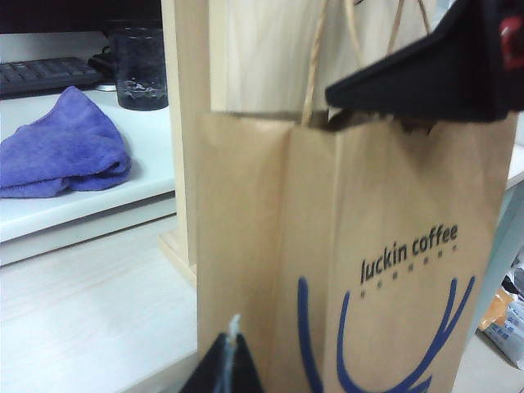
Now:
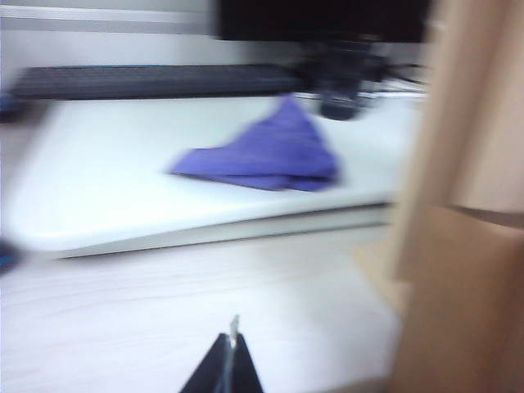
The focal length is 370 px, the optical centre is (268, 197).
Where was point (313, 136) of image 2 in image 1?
[99, 130]
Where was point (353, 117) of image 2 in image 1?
[158, 106]
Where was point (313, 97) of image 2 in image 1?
[115, 89]
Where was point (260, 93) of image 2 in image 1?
[52, 91]
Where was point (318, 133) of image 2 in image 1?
[105, 126]
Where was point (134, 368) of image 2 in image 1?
out of view
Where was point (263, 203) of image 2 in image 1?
[40, 213]
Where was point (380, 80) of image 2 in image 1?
hidden
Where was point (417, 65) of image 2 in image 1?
hidden
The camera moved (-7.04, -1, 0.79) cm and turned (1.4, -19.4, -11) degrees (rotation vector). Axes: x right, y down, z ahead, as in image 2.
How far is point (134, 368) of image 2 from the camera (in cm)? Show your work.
Match in image 1: out of view, so can't triangulate
Depth by eye ≈ 25.8 cm
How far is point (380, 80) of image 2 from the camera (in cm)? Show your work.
Match in image 1: hidden, so can't triangulate
Depth by eye ≈ 74.7 cm
